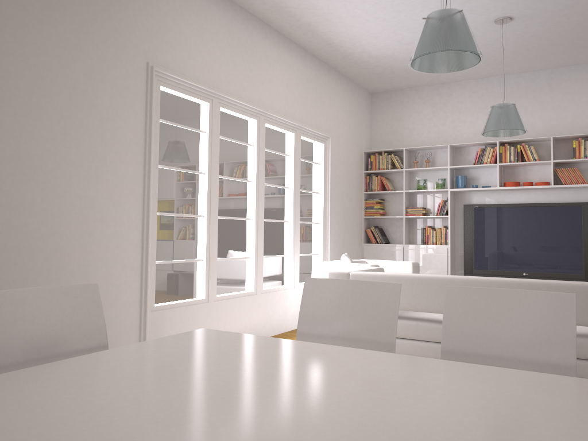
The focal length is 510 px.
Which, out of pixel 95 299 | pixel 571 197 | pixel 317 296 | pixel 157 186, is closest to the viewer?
pixel 95 299

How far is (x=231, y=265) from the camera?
5157 millimetres

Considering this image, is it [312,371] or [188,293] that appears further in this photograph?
[188,293]

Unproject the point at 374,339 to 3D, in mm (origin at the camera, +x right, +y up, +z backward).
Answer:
(344, -554, -2184)

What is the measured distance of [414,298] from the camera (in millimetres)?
3669

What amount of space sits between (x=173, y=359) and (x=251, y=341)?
37 cm

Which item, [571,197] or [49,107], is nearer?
[49,107]

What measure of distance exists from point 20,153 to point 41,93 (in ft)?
1.41

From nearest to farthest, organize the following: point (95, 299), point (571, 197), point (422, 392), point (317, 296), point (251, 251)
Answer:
point (422, 392)
point (95, 299)
point (317, 296)
point (251, 251)
point (571, 197)

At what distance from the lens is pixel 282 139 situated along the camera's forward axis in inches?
238

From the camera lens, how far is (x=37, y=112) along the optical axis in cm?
332

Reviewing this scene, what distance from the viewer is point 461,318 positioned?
203 cm

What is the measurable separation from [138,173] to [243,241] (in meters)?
1.60

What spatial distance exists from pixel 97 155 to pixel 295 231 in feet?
9.64

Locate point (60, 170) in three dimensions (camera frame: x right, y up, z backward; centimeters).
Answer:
(-158, 26, -346)

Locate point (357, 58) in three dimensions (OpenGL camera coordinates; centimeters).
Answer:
(85, 202, -680)

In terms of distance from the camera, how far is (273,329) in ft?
18.8

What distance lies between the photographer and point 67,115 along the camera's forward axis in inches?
138

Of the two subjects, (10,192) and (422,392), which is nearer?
(422,392)

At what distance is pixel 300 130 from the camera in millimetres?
6324

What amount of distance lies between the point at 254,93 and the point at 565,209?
4.43m

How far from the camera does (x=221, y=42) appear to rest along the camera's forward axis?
4.99 meters

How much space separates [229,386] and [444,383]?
59 cm
